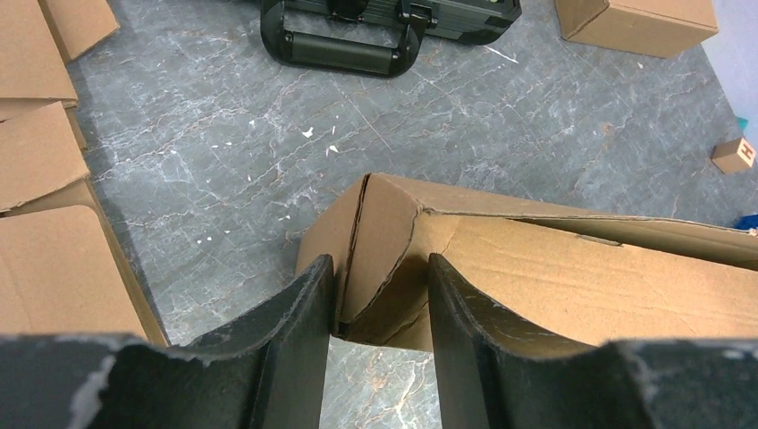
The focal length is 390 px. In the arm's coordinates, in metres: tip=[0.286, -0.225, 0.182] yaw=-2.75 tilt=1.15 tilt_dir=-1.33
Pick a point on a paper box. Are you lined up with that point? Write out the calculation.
Paper box: at (43, 167)
Going straight down, the gripper lands at: (380, 263)
Gap right in the image: about -0.178 m
Gap up in the image: about 0.071 m
Image right, in the arm's axes = (cos(yaw), sin(yaw)) = (cos(-2.75), sin(-2.75)) = (-0.924, -0.382)
Image up, in the arm's axes = (-sin(yaw), cos(yaw)) = (0.382, -0.924)
Move = gap right * image right + gap up * image up = -0.178 * (-0.924, -0.382) + 0.071 * (0.382, -0.924) = (0.192, 0.002) m
Target = tip + move = (0.286, -0.225) + (0.192, 0.002) = (0.478, -0.223) m
Distance to move = sqrt(0.192^2 + 0.002^2) = 0.192 m
Lined up (within 0.02 m)? 0.192 >= 0.02, so no
